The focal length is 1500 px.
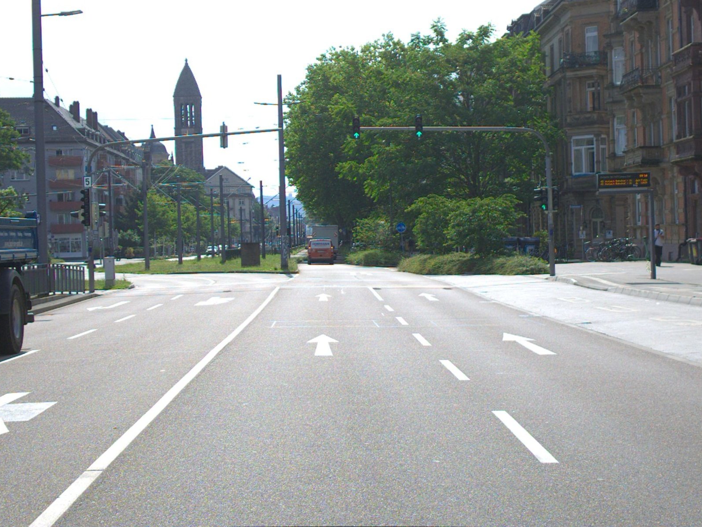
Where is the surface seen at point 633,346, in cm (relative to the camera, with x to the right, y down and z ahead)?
(408, 119, 2173)

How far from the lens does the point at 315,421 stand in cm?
1269

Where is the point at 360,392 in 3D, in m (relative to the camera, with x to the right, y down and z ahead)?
(0.09, 1.28, 15.03)

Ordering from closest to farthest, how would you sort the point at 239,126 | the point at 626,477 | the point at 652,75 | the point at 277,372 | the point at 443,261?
the point at 626,477 → the point at 277,372 → the point at 239,126 → the point at 443,261 → the point at 652,75

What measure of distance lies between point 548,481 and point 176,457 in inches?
105

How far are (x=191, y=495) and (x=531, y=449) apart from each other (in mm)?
3023

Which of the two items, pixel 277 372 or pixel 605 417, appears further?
pixel 277 372

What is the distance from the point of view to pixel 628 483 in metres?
9.51

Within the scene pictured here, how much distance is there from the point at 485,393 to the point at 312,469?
513cm

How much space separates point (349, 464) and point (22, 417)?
14.2ft

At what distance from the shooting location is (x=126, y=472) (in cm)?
997

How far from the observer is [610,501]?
882cm

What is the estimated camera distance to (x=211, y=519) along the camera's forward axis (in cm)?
826

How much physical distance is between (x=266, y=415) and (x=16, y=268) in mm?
12136

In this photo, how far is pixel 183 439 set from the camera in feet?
38.2

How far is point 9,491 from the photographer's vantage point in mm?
9363

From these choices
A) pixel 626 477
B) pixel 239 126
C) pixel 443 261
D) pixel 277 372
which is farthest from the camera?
pixel 443 261

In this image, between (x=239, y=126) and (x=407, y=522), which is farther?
(x=239, y=126)

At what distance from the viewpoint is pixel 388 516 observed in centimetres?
834

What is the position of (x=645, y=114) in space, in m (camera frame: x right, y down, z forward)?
(14.90, -7.47, 76.09)

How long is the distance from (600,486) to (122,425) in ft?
15.7

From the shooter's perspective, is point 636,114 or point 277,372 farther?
point 636,114

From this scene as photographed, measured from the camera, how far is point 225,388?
1547 cm
